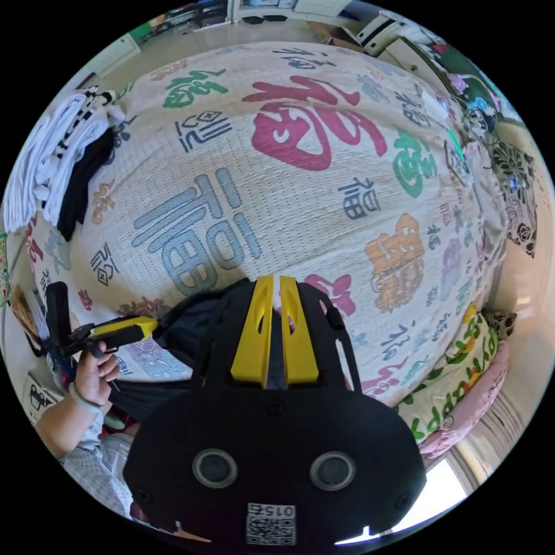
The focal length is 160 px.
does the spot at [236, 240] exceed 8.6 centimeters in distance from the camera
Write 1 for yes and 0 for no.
1
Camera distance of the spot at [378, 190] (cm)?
around 18.8 centimeters
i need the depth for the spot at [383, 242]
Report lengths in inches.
around 8.3 inches
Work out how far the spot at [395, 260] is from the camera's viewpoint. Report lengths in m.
around 0.222 meters
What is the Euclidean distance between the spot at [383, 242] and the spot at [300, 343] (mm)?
around 217 millimeters
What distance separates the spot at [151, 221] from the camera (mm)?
around 151 millimeters
